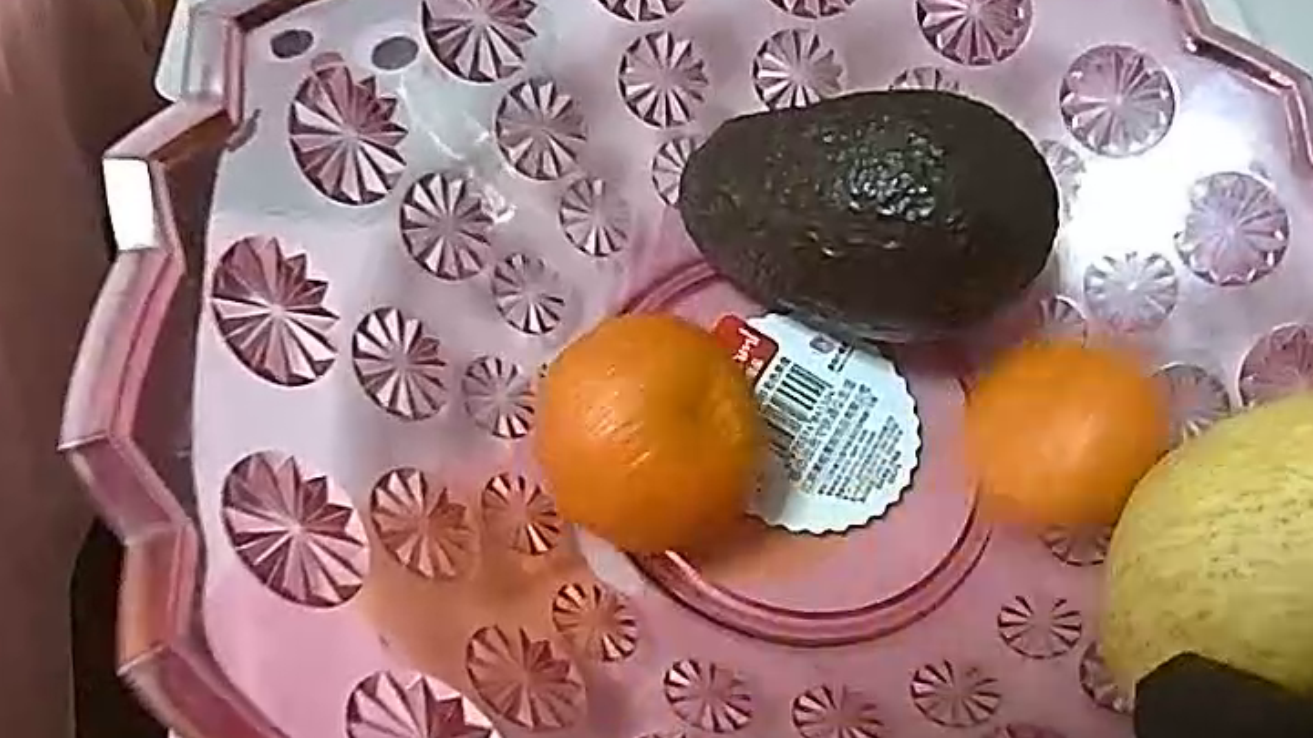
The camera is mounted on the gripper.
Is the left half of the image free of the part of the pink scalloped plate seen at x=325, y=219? no
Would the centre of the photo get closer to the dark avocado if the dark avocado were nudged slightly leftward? yes
